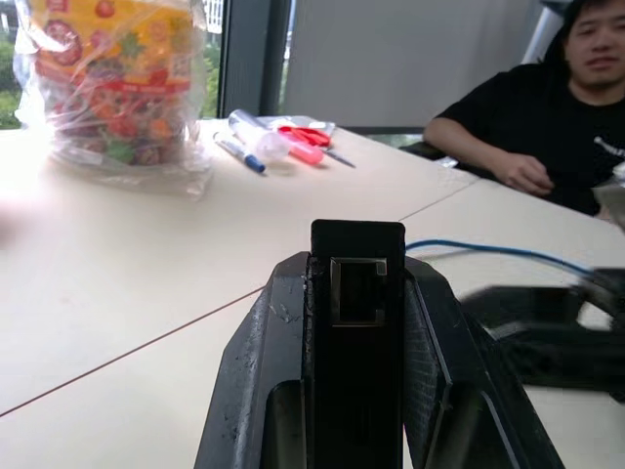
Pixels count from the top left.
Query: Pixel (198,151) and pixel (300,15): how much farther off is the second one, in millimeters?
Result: Pixel (300,15) is farther by 304mm.
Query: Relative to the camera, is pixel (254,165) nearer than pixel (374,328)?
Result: No
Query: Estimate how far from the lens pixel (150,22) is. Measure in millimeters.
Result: Somewhere near 326mm.
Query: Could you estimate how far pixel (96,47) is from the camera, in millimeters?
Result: Its depth is about 330mm.
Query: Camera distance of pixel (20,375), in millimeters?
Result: It's roughly 171mm from the lens.
